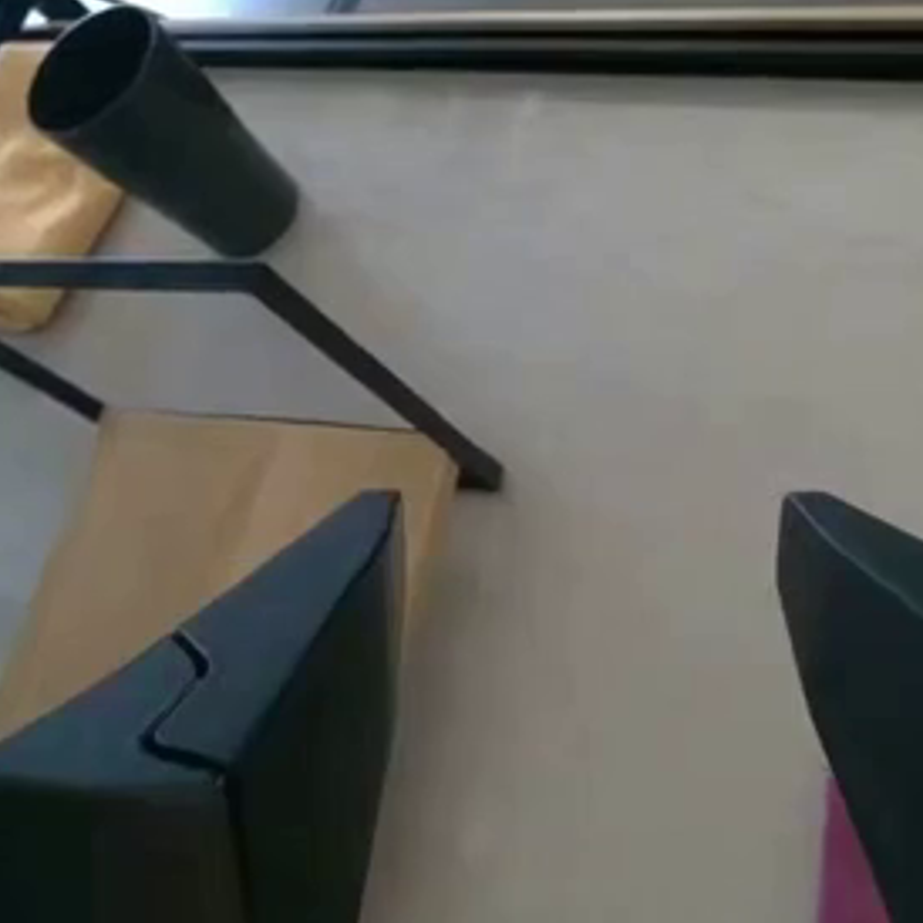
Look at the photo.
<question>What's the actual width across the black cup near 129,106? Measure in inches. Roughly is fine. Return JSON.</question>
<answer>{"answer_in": 3}</answer>
